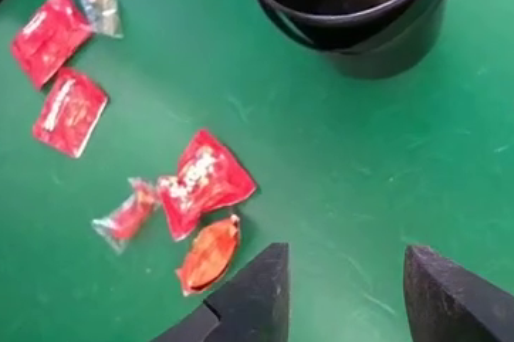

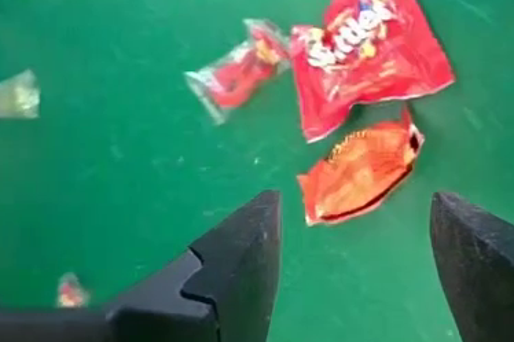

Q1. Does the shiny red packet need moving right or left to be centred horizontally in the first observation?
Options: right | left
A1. right

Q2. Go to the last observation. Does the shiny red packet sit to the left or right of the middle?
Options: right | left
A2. right

